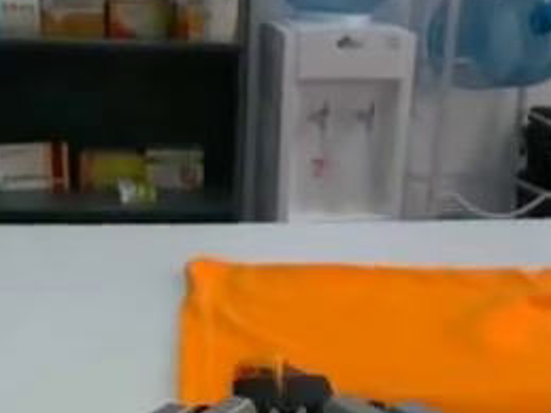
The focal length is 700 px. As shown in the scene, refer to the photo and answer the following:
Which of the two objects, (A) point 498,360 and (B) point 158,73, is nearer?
(A) point 498,360

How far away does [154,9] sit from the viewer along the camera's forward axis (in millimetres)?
1639

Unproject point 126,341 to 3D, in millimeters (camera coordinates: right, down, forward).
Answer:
(-89, 81, 414)

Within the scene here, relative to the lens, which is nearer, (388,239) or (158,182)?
(388,239)

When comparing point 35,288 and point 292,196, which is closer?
point 35,288

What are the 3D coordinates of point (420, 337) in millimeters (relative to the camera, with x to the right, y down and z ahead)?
(88, 80, 434)

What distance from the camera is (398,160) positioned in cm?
158.0

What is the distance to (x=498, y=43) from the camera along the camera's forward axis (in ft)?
5.027

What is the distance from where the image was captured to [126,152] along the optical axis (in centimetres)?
175.5

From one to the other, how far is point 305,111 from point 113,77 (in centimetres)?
53.1

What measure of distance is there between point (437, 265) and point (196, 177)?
125.1cm

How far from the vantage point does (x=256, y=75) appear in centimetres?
158.7

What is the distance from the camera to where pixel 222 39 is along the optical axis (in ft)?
5.073

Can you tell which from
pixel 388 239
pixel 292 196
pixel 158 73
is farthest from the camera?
pixel 158 73

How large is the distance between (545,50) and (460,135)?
50.0cm

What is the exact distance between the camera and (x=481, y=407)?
36.8cm

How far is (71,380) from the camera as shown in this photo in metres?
0.373

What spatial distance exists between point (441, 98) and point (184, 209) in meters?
0.628

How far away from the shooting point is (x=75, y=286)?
1.566 feet

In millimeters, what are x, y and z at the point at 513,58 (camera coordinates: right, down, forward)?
(506, -314, 1531)

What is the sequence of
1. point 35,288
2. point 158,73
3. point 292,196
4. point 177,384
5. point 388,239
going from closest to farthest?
point 177,384 → point 35,288 → point 388,239 → point 292,196 → point 158,73

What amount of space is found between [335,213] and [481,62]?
462 millimetres

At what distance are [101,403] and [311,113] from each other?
1.205 meters
